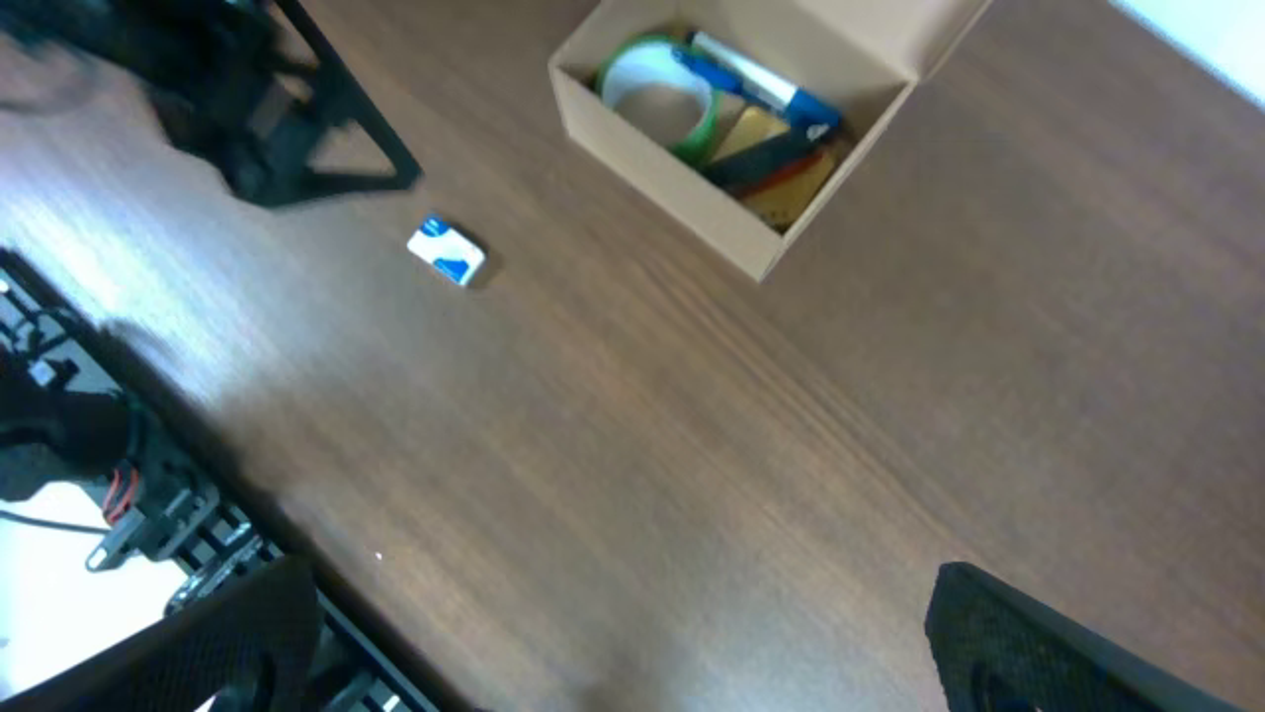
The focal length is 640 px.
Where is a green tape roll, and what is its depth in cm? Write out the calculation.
Pixel: (643, 68)
Endpoints: (614, 53), (715, 127)
Size in pixels = √((715 − 614)² + (127 − 53)²) = 125 px
True size ≈ 9.4 cm
Depth = focal length × true size / size in pixels = 640 × 9.4 / 125 = 48.1 cm
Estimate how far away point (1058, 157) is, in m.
0.493
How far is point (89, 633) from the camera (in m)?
0.473
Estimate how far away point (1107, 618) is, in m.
0.445
